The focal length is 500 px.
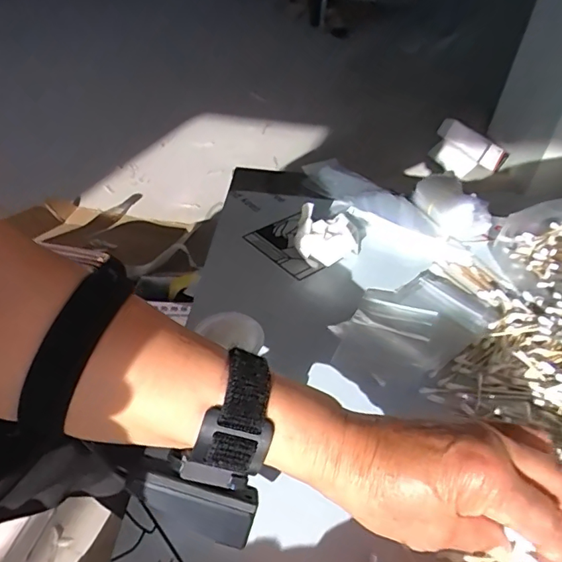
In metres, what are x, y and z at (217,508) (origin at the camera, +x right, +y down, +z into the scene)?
(-0.033, 0.119, 0.259)

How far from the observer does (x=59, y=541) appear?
0.715m

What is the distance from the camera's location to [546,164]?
55.76 inches

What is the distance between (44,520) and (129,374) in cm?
65.8

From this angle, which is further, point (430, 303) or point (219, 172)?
point (219, 172)

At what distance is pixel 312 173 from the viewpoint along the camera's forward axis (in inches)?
25.02

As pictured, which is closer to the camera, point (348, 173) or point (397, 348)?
point (397, 348)

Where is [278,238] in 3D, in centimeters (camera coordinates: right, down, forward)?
(-0.3, -4.6, 53.9)

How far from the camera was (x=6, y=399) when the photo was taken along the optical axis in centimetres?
22.5

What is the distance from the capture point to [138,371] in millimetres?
227

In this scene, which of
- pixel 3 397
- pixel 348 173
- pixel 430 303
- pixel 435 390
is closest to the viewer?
pixel 3 397

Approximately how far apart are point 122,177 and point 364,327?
125.7cm

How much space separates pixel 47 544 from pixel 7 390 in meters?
0.622

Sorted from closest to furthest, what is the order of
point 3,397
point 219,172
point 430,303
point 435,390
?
point 3,397 → point 435,390 → point 430,303 → point 219,172

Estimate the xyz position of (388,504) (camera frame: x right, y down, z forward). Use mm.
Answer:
(51, 107, 238)

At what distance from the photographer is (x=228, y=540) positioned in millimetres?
262

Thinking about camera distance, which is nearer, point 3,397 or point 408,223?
point 3,397

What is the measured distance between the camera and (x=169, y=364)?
23.2 cm

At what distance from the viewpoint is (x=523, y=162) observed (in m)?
1.522

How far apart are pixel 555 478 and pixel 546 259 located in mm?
310

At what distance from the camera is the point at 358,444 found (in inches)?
9.76

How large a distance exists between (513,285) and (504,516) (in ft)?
1.031

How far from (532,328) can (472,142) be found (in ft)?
4.666
